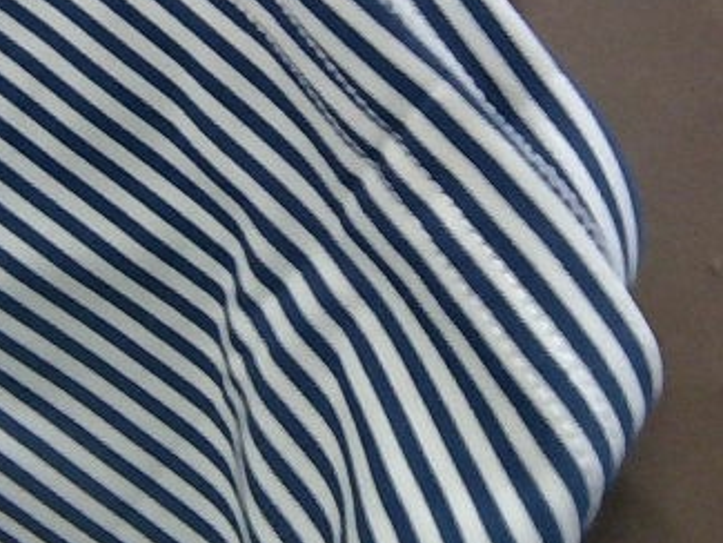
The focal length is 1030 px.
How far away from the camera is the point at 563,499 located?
16.2 centimetres

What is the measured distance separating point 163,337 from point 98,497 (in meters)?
0.034

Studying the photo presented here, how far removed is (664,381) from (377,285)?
6.4cm

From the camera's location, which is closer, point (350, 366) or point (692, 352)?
point (350, 366)

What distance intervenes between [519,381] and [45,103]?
0.101 meters

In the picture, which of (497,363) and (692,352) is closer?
(497,363)

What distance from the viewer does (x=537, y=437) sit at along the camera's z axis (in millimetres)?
162

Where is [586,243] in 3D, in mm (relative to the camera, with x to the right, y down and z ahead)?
(36, -5, 169)

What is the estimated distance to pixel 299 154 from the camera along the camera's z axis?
0.181m

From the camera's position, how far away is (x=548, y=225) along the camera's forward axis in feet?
0.552

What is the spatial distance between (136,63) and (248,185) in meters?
0.031

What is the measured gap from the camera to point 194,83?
0.608ft

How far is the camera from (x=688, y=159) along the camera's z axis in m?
0.199

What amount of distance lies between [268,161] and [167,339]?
0.130 ft

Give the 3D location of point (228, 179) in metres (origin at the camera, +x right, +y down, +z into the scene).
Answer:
(-0.024, -0.017, 0.185)

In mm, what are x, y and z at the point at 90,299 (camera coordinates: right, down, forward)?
(-52, 5, 193)

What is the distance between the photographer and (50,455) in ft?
0.642

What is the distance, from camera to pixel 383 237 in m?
0.173

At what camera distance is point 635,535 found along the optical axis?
0.661 feet

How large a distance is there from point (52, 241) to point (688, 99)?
0.405 feet
